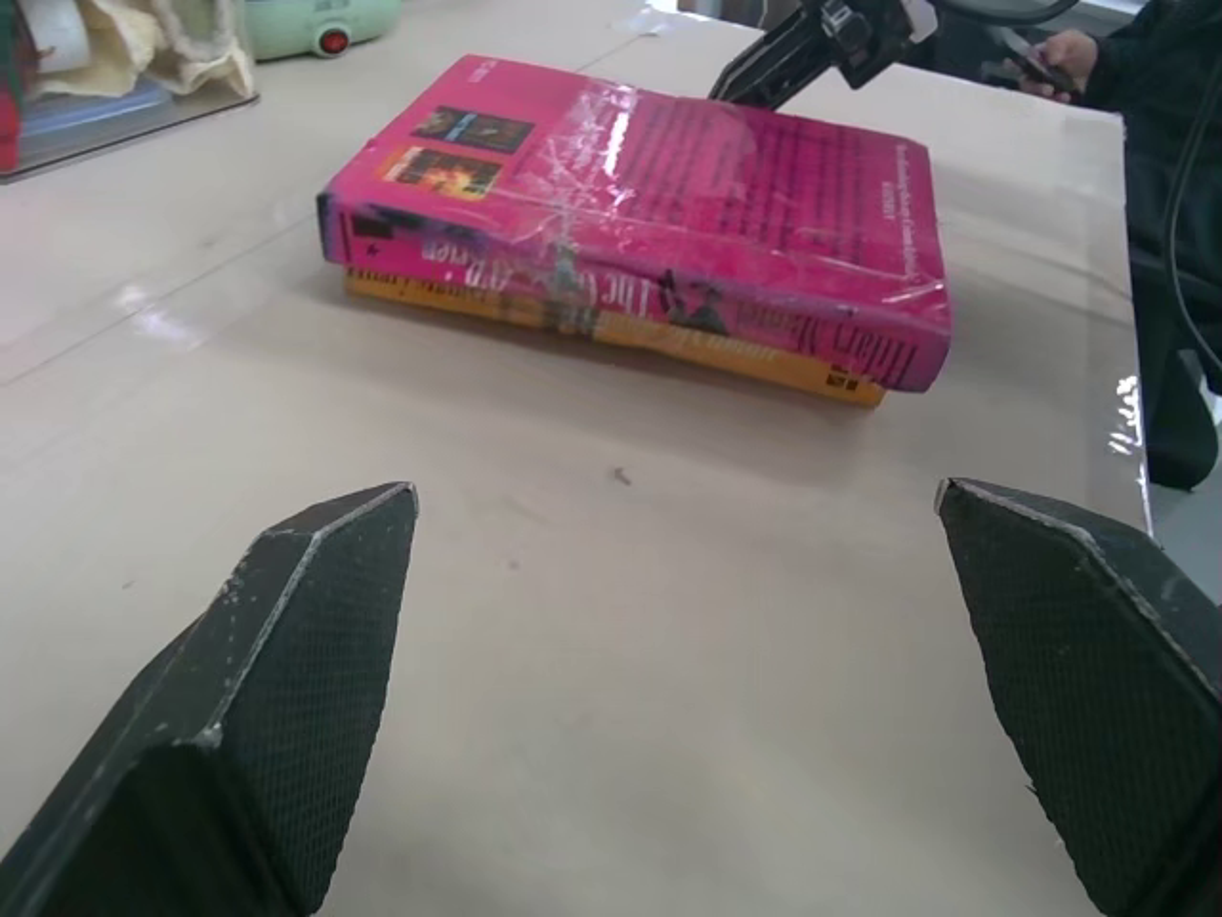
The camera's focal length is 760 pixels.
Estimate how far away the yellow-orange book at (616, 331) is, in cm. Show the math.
True size ≈ 21.4 cm
Edge pixels: (349, 273), (884, 390)
Size in the image = √((884 − 349)² + (390 − 273)²) = 548 px
Depth = focal length × true size ÷ size in the image = 760 × 21.4 ÷ 548 = 29.7 cm
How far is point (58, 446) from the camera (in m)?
0.238
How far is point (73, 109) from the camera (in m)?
0.383
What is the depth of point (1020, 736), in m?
0.081
